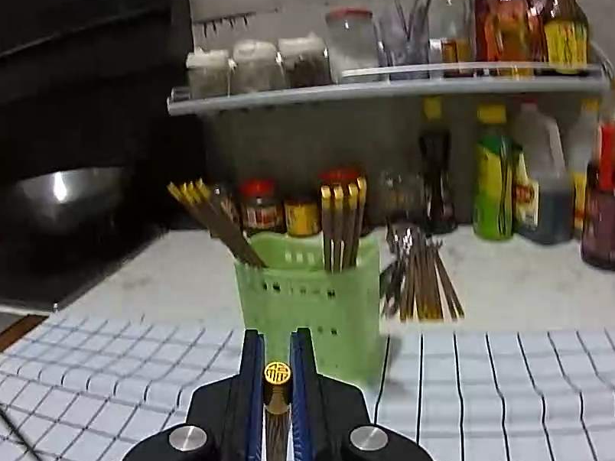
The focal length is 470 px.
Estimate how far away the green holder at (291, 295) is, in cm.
47.7
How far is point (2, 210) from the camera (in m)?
0.840
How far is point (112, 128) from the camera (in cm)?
100.4
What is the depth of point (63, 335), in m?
0.618
